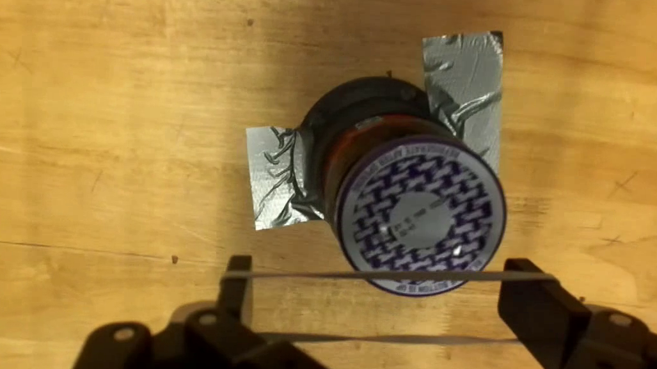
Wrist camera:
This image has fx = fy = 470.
What's the actual width across the purple-and-white lid?
A. 105 millimeters
B. 63 millimeters
Answer: B.
